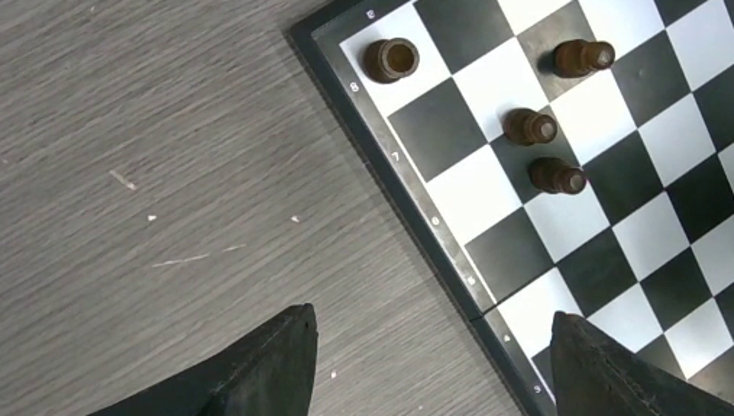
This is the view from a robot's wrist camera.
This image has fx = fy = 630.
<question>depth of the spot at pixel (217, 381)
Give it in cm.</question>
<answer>9.8 cm</answer>
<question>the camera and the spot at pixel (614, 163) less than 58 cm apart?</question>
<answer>yes</answer>
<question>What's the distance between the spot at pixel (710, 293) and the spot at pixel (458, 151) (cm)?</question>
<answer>15.0 cm</answer>
